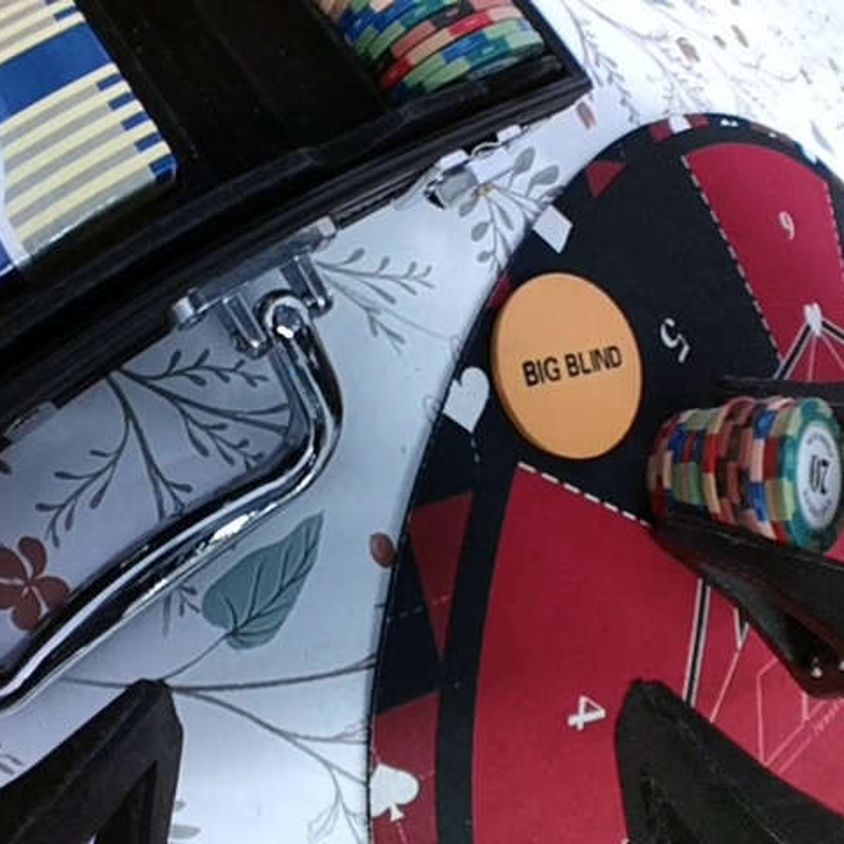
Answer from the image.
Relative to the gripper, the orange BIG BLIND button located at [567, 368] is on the right.
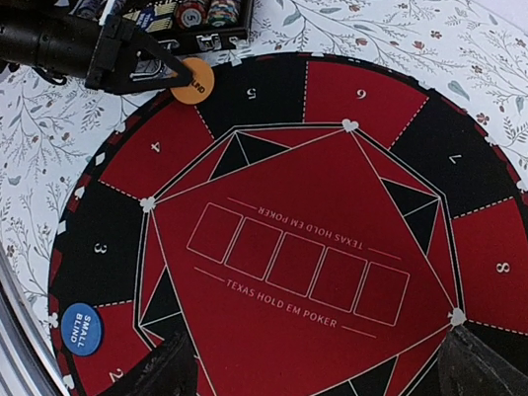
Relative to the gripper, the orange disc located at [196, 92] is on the left.
